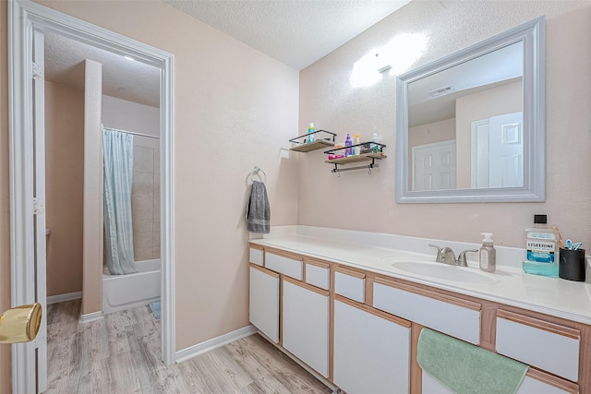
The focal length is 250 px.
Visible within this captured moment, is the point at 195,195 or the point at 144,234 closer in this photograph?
the point at 195,195

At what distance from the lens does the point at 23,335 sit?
1.36 feet

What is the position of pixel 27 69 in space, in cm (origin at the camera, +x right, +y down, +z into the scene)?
(-146, -69, 135)

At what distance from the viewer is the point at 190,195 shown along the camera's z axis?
187cm

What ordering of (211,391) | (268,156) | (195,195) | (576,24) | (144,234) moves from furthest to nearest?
1. (144,234)
2. (268,156)
3. (195,195)
4. (211,391)
5. (576,24)

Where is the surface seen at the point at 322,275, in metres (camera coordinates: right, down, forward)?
(0.16, 0.47, 1.50)

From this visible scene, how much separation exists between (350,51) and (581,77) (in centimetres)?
146

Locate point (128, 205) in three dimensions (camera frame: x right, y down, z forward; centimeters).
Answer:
(-198, 10, 296)

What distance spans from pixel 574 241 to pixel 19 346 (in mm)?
2845

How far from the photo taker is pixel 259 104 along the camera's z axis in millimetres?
2277

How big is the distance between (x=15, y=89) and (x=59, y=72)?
1857 millimetres

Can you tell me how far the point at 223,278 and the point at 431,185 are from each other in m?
1.70

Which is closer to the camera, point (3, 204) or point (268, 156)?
point (3, 204)

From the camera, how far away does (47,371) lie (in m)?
1.67

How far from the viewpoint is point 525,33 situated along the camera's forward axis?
4.07 feet

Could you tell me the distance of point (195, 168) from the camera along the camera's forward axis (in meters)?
1.90

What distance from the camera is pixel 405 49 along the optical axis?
1.71 metres

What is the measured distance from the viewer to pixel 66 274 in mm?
2928

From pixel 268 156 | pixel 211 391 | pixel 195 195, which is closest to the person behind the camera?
pixel 211 391

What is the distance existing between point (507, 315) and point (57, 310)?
3775mm

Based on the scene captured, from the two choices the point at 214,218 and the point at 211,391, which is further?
the point at 214,218

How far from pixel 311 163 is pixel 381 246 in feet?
3.41

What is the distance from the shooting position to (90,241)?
236 cm
